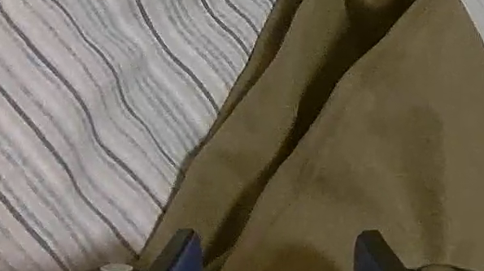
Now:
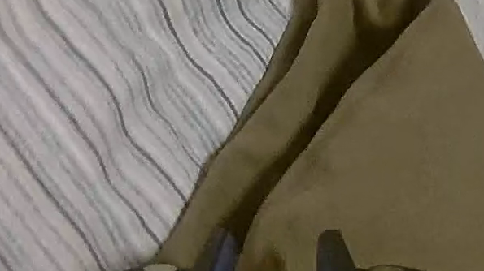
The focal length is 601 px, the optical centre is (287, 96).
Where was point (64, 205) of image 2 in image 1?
[34, 223]
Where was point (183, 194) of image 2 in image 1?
[159, 199]
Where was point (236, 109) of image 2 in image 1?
[216, 103]
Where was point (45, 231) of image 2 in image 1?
[16, 252]
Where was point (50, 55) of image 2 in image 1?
[14, 64]
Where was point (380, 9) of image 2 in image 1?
out of view
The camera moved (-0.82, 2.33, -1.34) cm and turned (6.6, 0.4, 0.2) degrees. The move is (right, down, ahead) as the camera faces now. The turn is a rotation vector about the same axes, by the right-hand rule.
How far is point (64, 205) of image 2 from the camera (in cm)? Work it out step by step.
Same point in image 1: (34, 223)
Lens distortion: too large to triangulate
Estimated depth ≈ 17.2 cm
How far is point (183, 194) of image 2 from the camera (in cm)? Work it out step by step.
Same point in image 1: (159, 199)
Lens distortion: small
Corrected for the turn = (159, 199) rotated by (-6.6, -0.4, -0.2) degrees = (152, 273)
Parallax in y = 273 - 194 = 79 px
Pixels from centre = 273 - 96 = 177 px
Depth = (focal length · move down - pixels from centre · move ahead) / parallax = (601 · 2.33 - 177 · (-1.34)) / 79 = (1400.33 - (-237.18)) / 79 = 1637.51 / 79 = 20.7 cm
